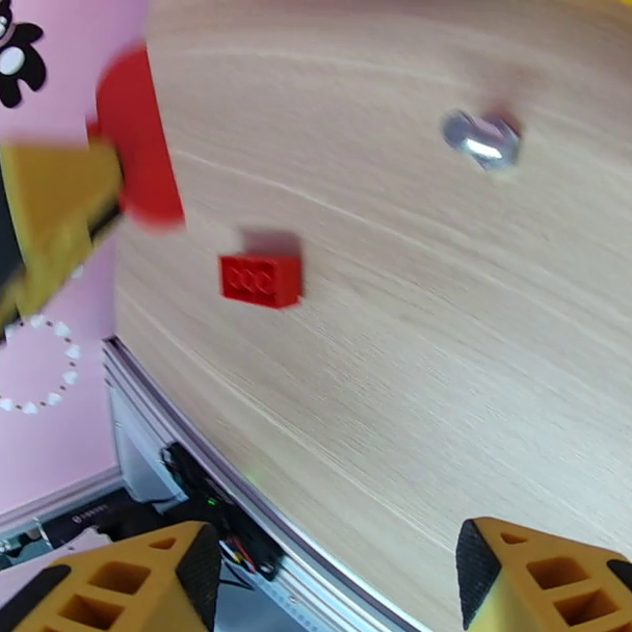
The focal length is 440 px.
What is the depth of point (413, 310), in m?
0.240
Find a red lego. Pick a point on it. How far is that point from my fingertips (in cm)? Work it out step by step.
Where the fingertips would meet: pixel (342, 544), depth: about 9.0 cm
Red lego: pixel (259, 280), depth: about 28.5 cm
Forward = object depth - fingertip depth = 28.5 - 9.0 = 19.5 cm
Right of the fingertips: about -5.0 cm
Down from the fingertips: about -8.0 cm
Straight-line distance = sqrt(forward^2 + right^2 + down^2) = sqrt(19.5^2 + (-5.0)^2 + (-8.0)^2) = 21.7 cm
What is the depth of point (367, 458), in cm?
29.0
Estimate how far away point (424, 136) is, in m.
0.208
